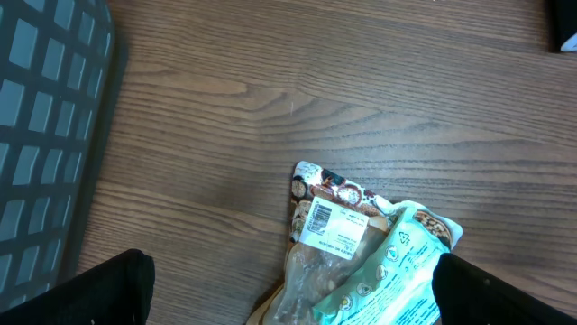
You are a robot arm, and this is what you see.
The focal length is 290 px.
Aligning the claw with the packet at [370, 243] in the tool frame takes 66 millimetres to the right and 93 millimetres down.
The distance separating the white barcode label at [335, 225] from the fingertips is 151 millimetres.
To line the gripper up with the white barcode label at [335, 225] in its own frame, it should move 38 millimetres to the right and 79 millimetres down.
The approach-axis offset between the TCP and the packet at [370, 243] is 117 millimetres.
